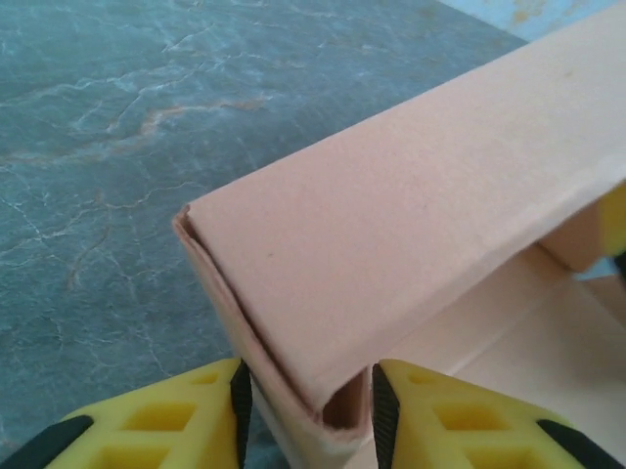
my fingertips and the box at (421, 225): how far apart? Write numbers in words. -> Four centimetres
